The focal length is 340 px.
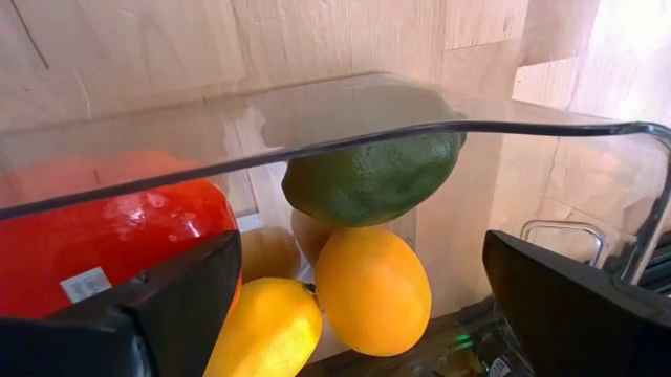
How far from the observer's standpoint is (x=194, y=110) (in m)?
0.141

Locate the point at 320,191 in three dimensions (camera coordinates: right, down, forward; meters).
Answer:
(-0.005, 0.000, 0.123)

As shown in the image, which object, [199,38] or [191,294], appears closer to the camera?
[191,294]

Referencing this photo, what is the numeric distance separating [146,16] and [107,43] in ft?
0.056

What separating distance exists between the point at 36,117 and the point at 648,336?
0.610 ft

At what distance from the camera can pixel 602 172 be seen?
0.256 metres

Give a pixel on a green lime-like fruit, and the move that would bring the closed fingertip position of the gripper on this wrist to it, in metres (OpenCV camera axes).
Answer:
(372,173), offset (0.002, -0.024, 0.008)

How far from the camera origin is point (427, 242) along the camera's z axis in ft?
0.743

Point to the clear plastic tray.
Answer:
(346, 130)

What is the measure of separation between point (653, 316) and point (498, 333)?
23.9cm

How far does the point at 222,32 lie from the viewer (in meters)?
0.132

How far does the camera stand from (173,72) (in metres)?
0.133

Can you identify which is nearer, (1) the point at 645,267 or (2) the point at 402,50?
(2) the point at 402,50

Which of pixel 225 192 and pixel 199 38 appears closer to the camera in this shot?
pixel 199 38

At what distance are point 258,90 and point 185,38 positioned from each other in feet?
0.110

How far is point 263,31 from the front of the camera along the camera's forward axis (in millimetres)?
137

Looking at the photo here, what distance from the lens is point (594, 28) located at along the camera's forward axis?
191 millimetres

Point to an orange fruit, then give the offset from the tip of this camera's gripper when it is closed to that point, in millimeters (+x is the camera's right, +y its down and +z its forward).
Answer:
(372,288), offset (7, 26, 45)

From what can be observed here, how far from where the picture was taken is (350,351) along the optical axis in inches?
10.06

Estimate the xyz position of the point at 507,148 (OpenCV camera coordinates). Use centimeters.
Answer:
(10.8, -2.6, 21.2)
